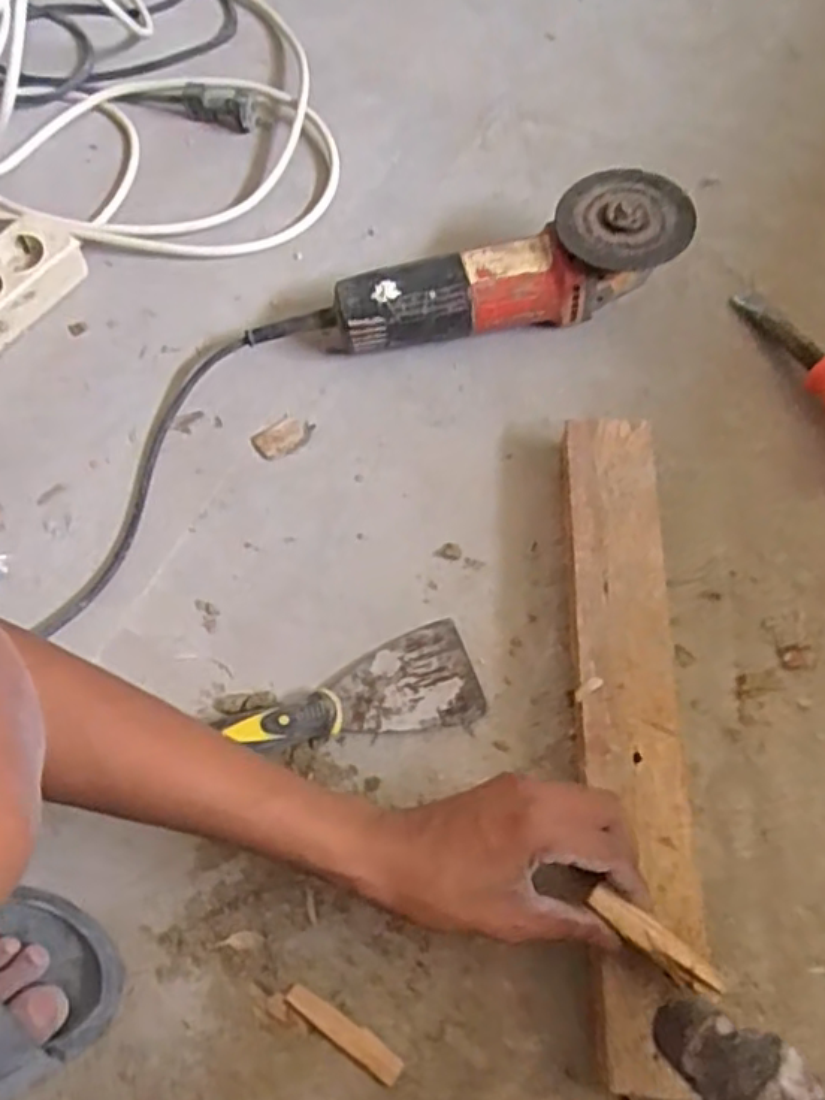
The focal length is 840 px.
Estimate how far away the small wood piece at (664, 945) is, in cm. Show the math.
Endpoints: (591, 891), (722, 994)
Actual size: about 8.3 cm
Size in the image = sqrt((722 - 591)^2 + (994 - 891)^2) = 167 px
Distance = focal length * actual size / size in the image = 840 * 8.3 / 167 = 41.7 cm
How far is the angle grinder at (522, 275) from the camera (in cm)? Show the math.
Endpoints: (345, 350), (691, 204)
Actual size: about 29.0 cm
Size in the image = sqrt((691 - 345)^2 + (350 - 204)^2) = 376 px
Distance = focal length * actual size / size in the image = 840 * 29.0 / 376 = 64.8 cm
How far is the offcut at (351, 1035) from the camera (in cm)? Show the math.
Endpoints: (290, 987), (399, 1076)
Actual size: about 7.8 cm
Size in the image = sqrt((399 - 290)^2 + (1076 - 987)^2) = 141 px
Distance = focal length * actual size / size in the image = 840 * 7.8 / 141 = 46.5 cm
